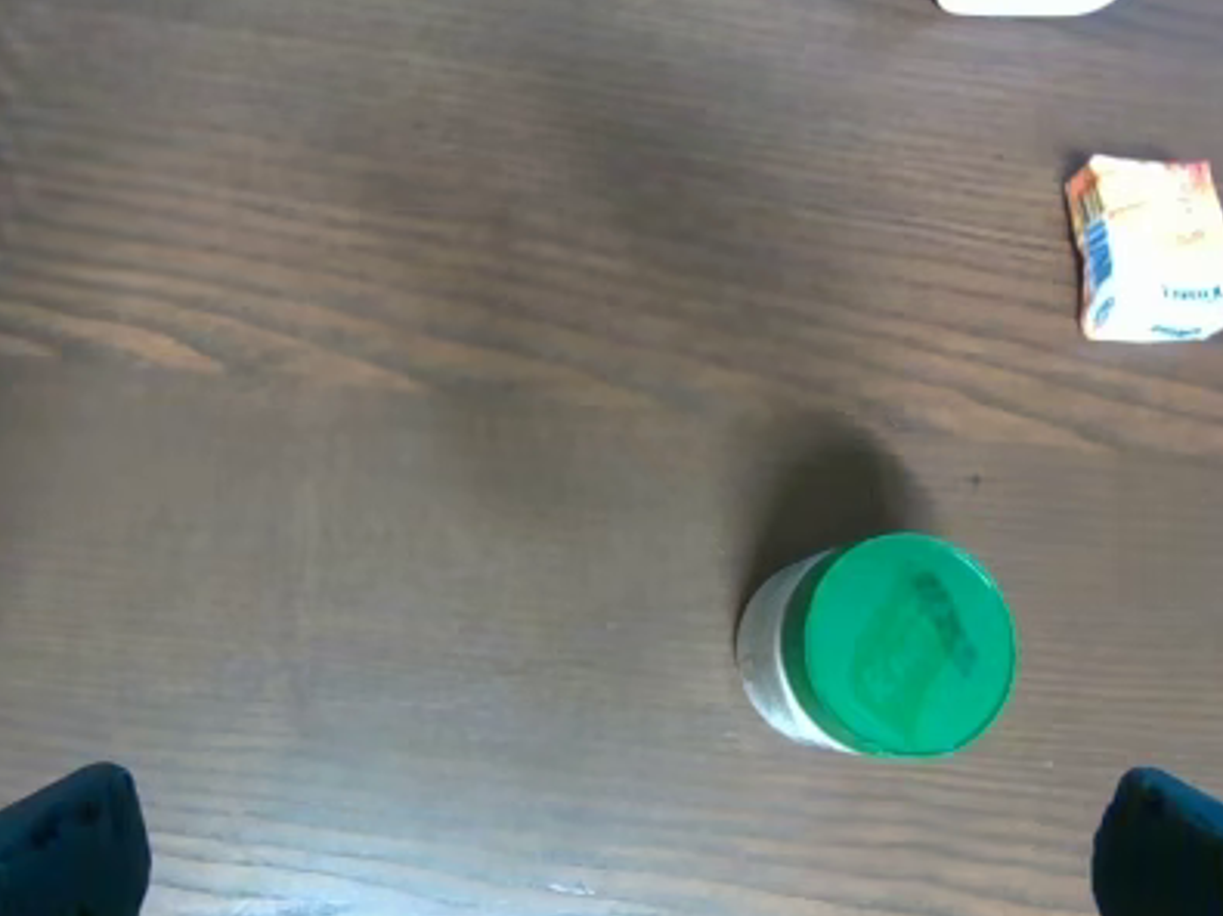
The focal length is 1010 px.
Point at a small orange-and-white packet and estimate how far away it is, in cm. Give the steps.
Position in the image: (1159, 276)
Edge pixels: (1143, 163), (1163, 338)
Size in the image = √((1163 − 1143)² + (338 − 163)²) = 176 px
Real size ≈ 7.2 cm
Depth = focal length × real size / size in the image = 1010 × 7.2 / 176 = 41.3 cm
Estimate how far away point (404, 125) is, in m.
0.398
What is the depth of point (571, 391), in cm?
38.4
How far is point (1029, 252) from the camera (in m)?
0.423
